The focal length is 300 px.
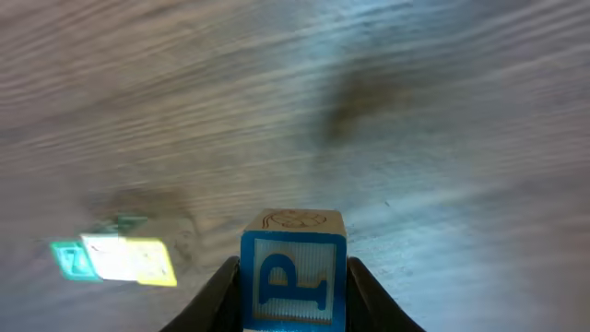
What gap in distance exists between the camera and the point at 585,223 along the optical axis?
0.455ft

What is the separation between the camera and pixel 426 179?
0.150 meters

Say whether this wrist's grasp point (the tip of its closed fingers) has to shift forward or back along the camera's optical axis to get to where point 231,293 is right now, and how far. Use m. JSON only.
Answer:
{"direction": "back", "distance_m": 0.018}

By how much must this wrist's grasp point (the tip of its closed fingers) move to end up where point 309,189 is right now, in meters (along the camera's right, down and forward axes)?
(0.010, -0.021, 0.074)

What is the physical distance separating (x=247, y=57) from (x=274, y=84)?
19 millimetres

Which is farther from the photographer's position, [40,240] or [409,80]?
[40,240]

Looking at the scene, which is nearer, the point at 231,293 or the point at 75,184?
the point at 231,293

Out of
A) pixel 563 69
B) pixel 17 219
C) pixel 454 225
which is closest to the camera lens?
pixel 563 69

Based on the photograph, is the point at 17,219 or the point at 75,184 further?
the point at 17,219

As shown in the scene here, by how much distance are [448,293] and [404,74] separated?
0.406 ft

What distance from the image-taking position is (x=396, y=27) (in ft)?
0.434

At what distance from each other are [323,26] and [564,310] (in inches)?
7.46

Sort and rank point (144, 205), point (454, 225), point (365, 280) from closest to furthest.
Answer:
point (365, 280)
point (454, 225)
point (144, 205)

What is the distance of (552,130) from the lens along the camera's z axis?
13.0 centimetres

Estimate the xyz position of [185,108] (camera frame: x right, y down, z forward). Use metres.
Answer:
(-0.061, -0.032, 0.171)

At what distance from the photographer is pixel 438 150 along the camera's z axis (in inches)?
5.69

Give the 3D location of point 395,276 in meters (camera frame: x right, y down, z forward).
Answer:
(0.060, 0.064, 0.172)

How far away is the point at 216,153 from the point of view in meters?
0.176

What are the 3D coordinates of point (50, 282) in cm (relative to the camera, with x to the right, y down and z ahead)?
(-21.1, 10.3, 25.8)

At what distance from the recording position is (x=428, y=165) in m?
0.148

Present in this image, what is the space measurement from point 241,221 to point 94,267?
0.328ft

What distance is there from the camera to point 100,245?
0.181 meters

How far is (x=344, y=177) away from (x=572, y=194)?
10.4cm

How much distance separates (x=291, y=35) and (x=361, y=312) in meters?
0.124

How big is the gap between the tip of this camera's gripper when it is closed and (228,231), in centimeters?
10.5

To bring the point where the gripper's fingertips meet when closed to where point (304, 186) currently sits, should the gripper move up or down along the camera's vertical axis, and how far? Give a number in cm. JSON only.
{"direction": "up", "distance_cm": 2.3}

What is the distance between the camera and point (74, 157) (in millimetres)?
204
